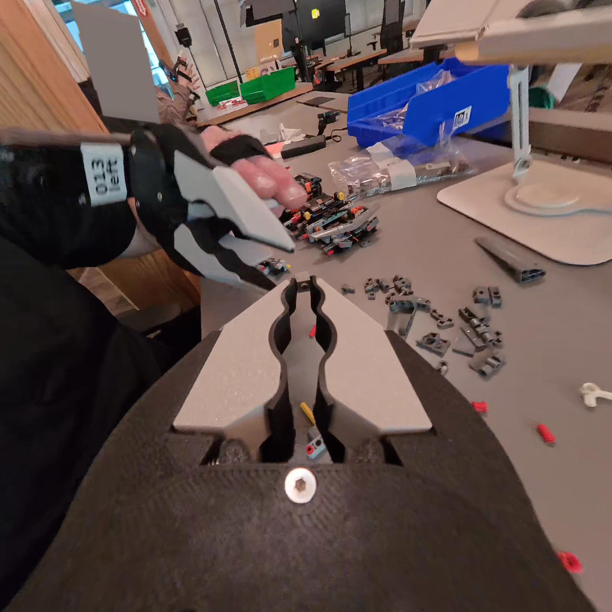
What is the Euclidean distance between the blue bin at [431, 103] and the spot at pixel [106, 175]? 55.3 cm.
What is the true 3D distance from the grey table at [431, 263] to the plastic bag at [390, 175]? 21.7 cm.
Find which of the grey table at [431, 263] and the plastic bag at [390, 175] lies farther from the camera. The plastic bag.
Looking at this photo, what's the depth of the partly built dark model at [329, 219]? 39.3 cm.
Distance of the blue bin at [431, 103] from the lens? 48.5 cm.
Give the depth of the spot at pixel [39, 267] relative to the camera. 27.3 cm.
From where the camera sits, does the spot at pixel [106, 175] lie nearer than the spot at pixel [271, 346]? No.
The spot at pixel [511, 452] or the spot at pixel [463, 387], farther from camera? The spot at pixel [463, 387].
